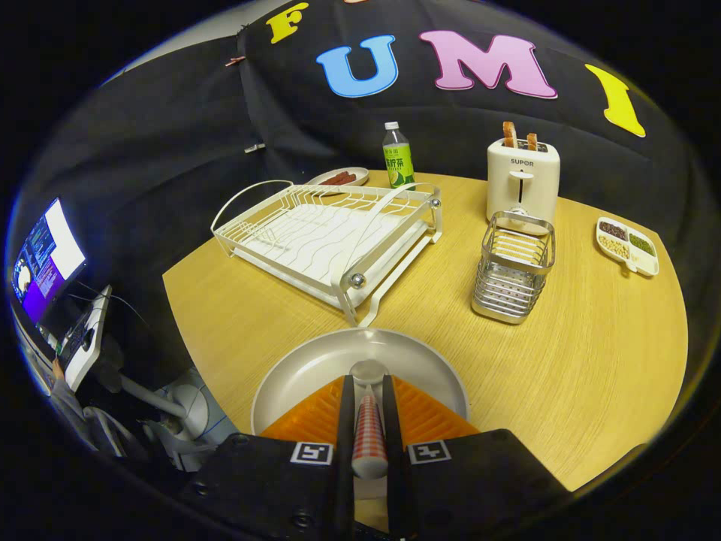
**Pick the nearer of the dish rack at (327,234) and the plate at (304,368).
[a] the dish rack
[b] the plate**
[b] the plate

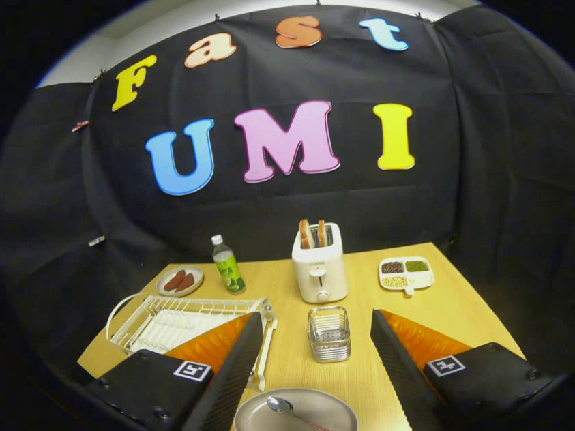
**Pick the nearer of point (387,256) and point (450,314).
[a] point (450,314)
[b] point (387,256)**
[a] point (450,314)

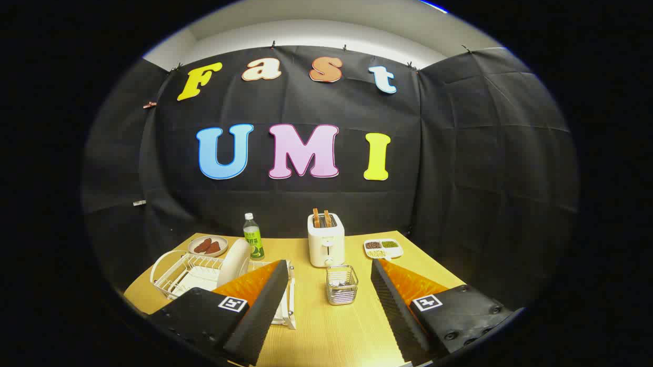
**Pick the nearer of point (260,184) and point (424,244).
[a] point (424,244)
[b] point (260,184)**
[b] point (260,184)

